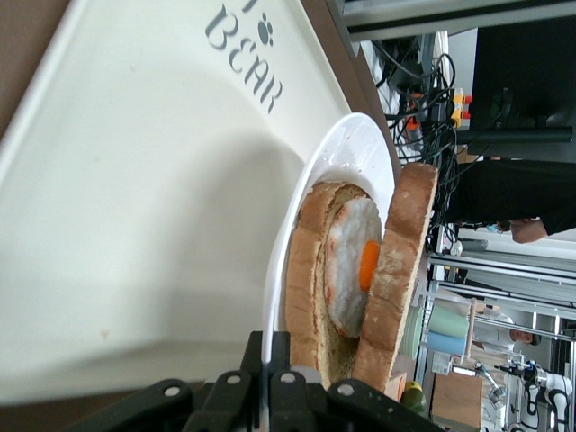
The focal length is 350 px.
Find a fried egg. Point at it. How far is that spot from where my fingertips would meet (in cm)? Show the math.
Where the fingertips would meet: pixel (268, 351), depth ≈ 16.4 cm
Fried egg: pixel (346, 270), depth ≈ 20.1 cm
Ahead = object depth − fingertip depth = 20.1 − 16.4 = 3.7 cm
Right of the fingertips ≈ 4.3 cm
Down from the fingertips ≈ -3.3 cm
Straight-line distance = √(ahead² + right² + down²) = √(3.7² + 4.3² + (-3.3)²) = 6.6 cm
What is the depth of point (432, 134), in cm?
76.0
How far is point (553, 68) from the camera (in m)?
0.766
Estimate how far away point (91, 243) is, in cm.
14.2
